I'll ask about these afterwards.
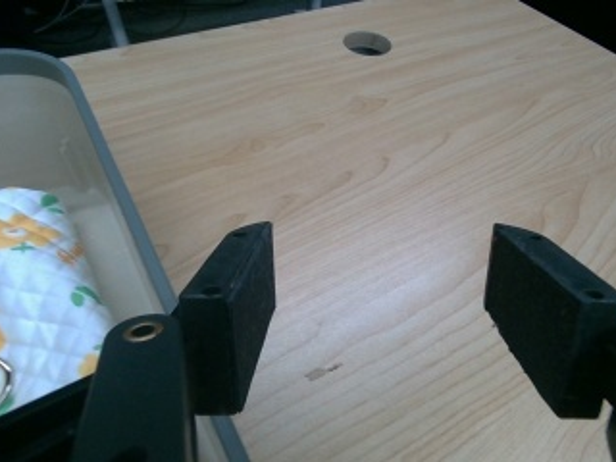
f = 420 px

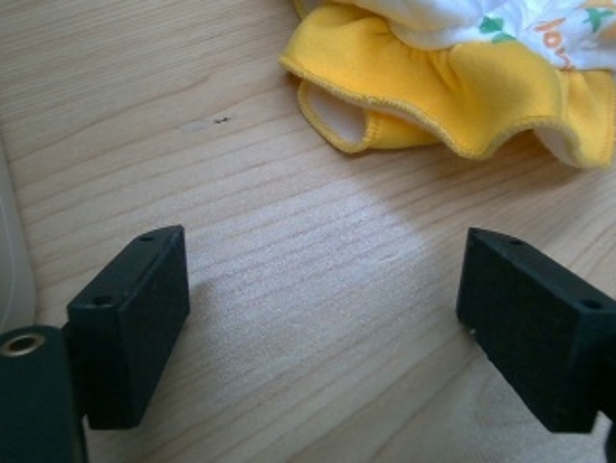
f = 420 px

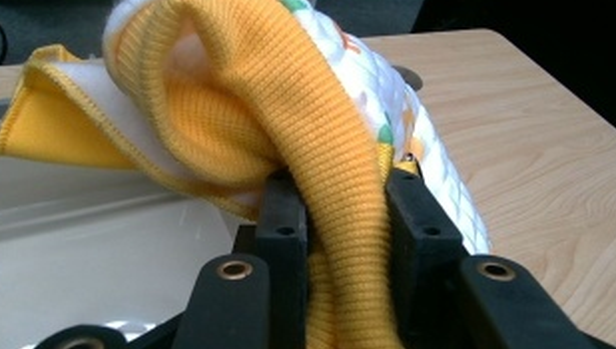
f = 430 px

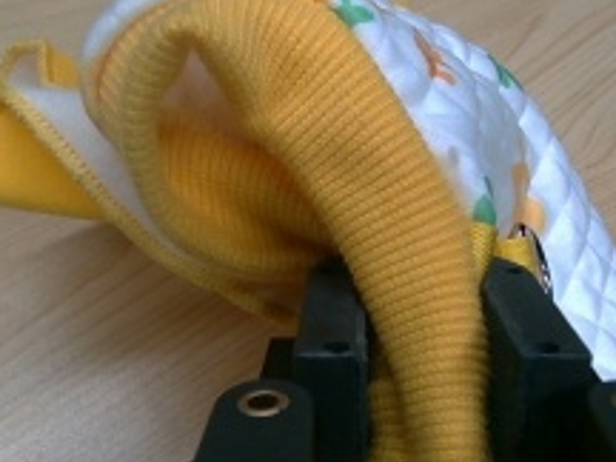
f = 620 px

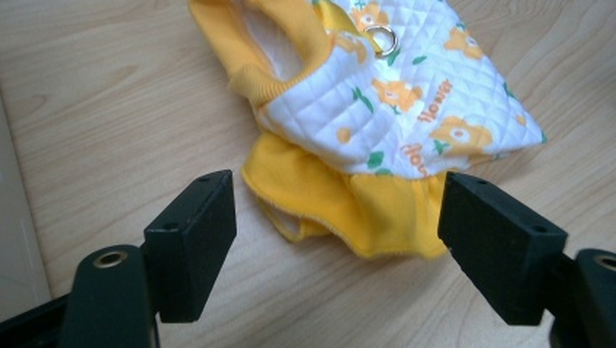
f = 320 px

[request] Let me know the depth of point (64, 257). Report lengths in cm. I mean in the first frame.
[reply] about 20.4 centimeters
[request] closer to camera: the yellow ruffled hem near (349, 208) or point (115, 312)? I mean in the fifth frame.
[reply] point (115, 312)
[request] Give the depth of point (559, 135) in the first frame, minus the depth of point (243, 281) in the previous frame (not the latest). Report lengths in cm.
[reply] 22.0 centimeters
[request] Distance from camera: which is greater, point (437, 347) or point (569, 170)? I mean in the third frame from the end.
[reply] point (569, 170)
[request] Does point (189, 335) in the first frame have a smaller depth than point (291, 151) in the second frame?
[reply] yes
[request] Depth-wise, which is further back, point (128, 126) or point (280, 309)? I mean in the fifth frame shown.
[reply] point (128, 126)
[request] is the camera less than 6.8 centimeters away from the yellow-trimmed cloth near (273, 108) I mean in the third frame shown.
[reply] no
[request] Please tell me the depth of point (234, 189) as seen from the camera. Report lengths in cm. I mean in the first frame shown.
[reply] about 28.8 centimeters
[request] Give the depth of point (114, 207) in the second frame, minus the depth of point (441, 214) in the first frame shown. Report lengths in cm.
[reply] -16.4 centimeters
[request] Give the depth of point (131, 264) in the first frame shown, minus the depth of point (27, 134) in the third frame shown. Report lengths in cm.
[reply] 12.7 centimeters
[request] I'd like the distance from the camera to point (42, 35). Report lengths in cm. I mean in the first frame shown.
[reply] about 159.2 centimeters
